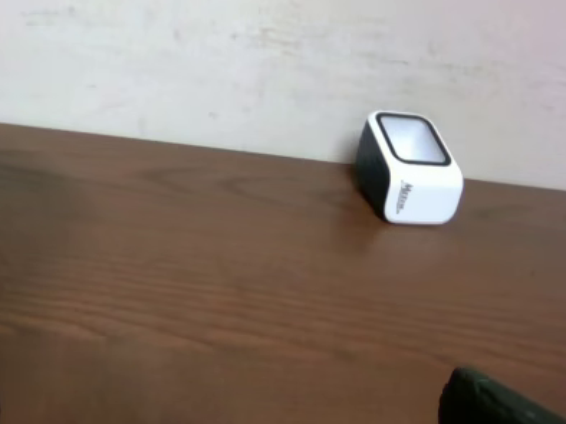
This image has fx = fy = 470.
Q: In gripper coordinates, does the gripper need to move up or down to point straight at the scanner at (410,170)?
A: down
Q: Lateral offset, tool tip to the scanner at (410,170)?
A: 19.8 cm right
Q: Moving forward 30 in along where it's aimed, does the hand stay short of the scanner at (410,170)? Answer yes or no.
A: no
